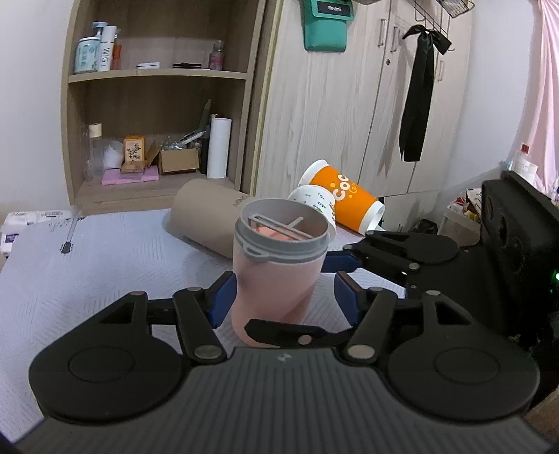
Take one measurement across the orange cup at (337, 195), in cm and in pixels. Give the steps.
Physical span ≈ 15.2 cm
Opposite edges: (305, 171), (377, 225)
Span in the image = √((377 − 305)² + (225 − 171)²) = 90 px
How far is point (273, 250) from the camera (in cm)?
14.5
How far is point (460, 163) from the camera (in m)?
1.142
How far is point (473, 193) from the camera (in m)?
0.594
